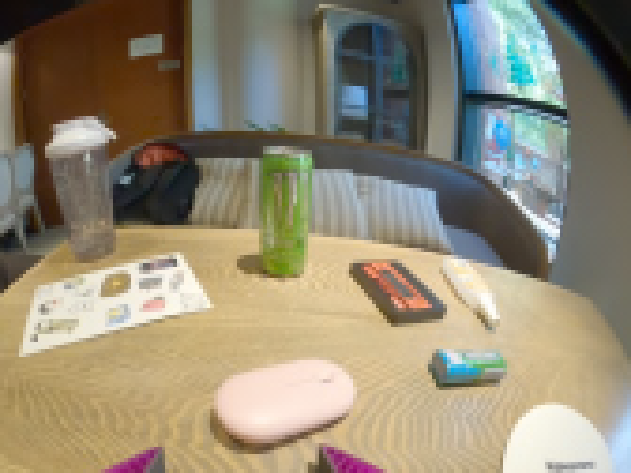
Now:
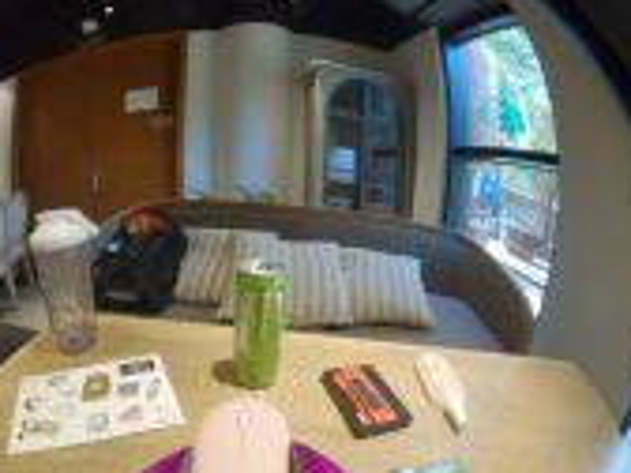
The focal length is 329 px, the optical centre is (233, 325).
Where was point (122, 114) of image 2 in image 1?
[126, 61]
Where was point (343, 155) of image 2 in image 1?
[355, 93]
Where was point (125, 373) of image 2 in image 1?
[146, 270]
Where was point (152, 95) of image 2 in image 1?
[156, 41]
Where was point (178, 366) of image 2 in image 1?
[201, 260]
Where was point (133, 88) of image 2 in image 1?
[136, 36]
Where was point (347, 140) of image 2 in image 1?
[358, 80]
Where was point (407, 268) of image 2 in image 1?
[423, 198]
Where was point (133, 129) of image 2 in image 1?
[139, 74]
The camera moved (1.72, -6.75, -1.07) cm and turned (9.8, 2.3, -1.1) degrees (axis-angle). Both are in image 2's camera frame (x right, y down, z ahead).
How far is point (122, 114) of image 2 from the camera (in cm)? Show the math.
Match in image 1: (126, 61)
Lens distortion: too large to triangulate
Estimated depth ~ 246.2 cm
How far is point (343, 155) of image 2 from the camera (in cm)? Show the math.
Match in image 1: (355, 93)
Lens distortion: too large to triangulate
Estimated depth ~ 210.3 cm
